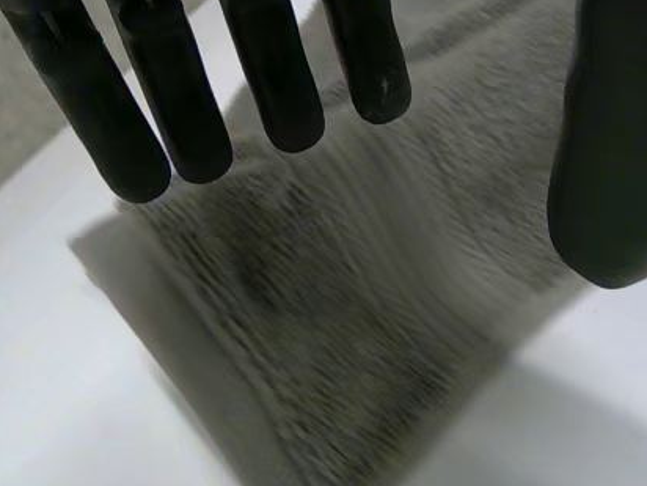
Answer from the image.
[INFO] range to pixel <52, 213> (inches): 18.3
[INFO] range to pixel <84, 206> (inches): 17.3
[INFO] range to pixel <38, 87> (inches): 23.8
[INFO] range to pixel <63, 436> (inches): 10.8
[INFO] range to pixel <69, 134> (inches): 23.6
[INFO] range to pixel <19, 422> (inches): 11.7
